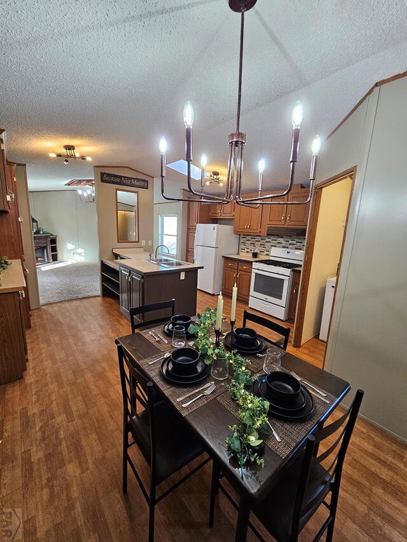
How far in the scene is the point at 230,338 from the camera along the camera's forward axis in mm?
1612

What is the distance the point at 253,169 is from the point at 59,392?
4065 millimetres

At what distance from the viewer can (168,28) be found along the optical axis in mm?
1237

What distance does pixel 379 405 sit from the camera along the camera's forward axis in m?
1.81

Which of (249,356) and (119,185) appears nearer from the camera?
(249,356)

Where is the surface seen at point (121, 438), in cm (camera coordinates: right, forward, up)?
(-61, 167, -125)

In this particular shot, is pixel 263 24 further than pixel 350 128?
No

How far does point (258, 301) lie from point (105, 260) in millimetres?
3180

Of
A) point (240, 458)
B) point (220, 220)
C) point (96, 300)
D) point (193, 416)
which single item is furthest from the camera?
point (220, 220)

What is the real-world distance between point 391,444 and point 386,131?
7.71ft

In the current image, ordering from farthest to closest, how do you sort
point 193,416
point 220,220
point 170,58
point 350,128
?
point 220,220
point 350,128
point 170,58
point 193,416

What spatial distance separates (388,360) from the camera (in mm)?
1728

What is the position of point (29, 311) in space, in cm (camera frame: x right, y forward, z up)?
(-272, 349, -64)

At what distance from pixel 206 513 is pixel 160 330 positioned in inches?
42.9

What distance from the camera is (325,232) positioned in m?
2.78

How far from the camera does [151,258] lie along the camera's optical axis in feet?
12.6

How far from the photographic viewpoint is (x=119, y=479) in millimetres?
1407

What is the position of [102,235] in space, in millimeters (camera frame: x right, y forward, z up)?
(-2045, 4504, 718)

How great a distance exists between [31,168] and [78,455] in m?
4.98

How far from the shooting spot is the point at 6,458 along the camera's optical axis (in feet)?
4.91

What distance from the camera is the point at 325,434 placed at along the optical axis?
2.76 feet

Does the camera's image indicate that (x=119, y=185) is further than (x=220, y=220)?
No

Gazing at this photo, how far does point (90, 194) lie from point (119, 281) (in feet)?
14.1
